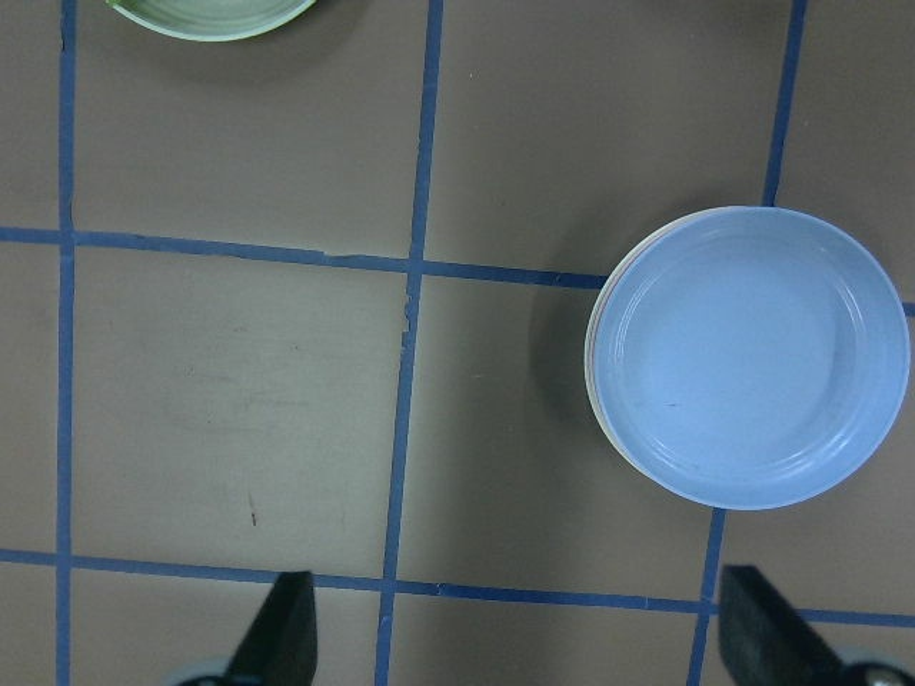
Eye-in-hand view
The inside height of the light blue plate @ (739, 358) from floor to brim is 2.2 cm.
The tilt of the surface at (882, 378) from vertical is 55 deg.
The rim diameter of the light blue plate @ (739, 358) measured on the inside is 20.4 cm.
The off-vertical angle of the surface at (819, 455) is 62 deg.
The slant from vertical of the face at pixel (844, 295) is 64 deg.
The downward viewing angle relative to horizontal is 82 deg.
